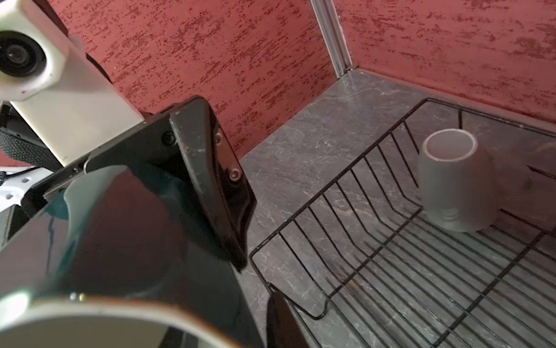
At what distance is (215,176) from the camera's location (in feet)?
0.380

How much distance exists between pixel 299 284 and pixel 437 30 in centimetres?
46.8

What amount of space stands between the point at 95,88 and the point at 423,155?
1.233 ft

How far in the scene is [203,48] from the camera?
65.5 centimetres

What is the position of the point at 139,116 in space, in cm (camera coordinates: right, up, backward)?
(-8.1, 3.1, -16.4)

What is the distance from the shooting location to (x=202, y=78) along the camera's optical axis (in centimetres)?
68.5

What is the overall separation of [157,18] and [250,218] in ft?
1.935

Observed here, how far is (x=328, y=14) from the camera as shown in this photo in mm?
748

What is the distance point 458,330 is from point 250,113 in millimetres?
569

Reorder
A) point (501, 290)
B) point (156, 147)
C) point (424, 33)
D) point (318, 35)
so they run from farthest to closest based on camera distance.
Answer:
point (318, 35) → point (424, 33) → point (501, 290) → point (156, 147)

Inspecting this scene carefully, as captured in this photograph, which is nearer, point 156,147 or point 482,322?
point 156,147

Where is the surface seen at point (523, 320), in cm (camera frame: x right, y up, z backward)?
(24.8, -13.8, -38.3)

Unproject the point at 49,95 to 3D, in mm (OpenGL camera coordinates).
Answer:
(-109, 35, -127)

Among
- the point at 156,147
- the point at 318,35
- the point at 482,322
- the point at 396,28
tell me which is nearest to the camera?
the point at 156,147

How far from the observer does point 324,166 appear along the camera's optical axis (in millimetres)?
629

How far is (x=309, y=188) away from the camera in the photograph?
613mm

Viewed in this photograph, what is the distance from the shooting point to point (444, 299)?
0.419m

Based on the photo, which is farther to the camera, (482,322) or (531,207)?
(531,207)

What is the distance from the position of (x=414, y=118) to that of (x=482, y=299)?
0.315 meters

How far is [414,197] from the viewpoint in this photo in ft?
1.701

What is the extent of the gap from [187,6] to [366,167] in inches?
18.65

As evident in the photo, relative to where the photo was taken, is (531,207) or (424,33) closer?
(531,207)

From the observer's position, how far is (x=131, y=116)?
15.9cm
